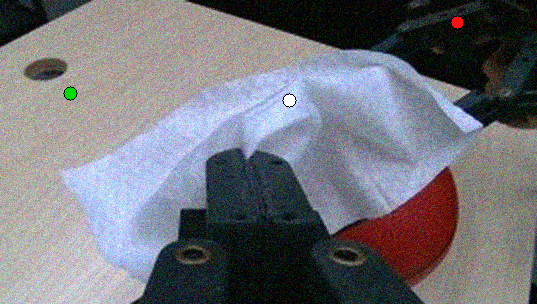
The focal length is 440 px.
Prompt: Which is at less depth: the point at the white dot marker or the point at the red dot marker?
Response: point at the white dot marker

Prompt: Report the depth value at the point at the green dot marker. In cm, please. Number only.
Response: 46.2

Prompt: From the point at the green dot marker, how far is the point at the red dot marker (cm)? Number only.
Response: 37.7

